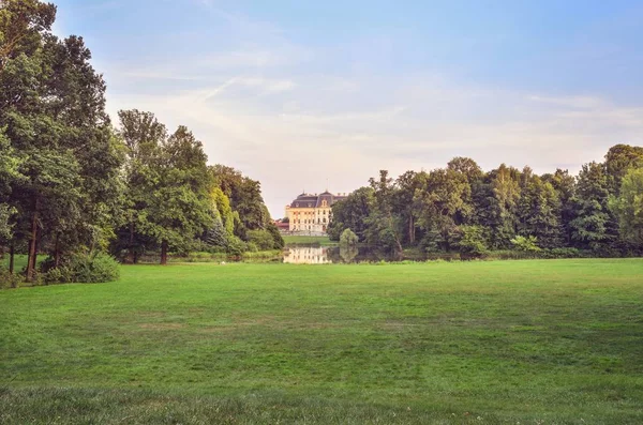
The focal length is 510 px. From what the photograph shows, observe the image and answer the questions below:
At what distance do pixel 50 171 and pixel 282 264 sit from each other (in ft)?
93.0

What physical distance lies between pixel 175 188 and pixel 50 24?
2129 cm

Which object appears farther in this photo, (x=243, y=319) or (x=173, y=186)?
(x=173, y=186)

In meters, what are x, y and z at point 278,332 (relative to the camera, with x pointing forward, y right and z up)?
(14.10, -1.20, -3.33)

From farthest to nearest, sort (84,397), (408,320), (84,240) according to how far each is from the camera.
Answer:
(84,240), (408,320), (84,397)

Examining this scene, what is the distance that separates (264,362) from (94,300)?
12429mm

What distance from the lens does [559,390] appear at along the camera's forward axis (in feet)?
29.2

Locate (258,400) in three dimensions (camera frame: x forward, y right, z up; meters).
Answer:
(7.49, -0.92, -2.78)

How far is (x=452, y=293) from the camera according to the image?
22922 millimetres

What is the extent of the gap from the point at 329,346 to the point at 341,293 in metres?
11.0

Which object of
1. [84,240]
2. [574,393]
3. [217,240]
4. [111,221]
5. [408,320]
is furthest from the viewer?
[217,240]

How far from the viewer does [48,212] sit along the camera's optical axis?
84.8ft

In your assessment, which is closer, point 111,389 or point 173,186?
point 111,389

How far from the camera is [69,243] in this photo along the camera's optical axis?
31.1 metres

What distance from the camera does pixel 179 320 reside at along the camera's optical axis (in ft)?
52.4

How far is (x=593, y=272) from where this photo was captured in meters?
33.8

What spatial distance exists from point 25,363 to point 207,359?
3.76 m

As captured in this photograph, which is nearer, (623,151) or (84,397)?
(84,397)

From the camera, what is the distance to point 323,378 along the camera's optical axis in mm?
9766

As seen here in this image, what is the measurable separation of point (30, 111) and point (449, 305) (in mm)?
20708

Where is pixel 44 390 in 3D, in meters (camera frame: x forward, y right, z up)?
(7.58, -4.14, -2.66)

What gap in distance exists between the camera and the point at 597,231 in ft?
237

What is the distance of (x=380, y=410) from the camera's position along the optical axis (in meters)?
7.09
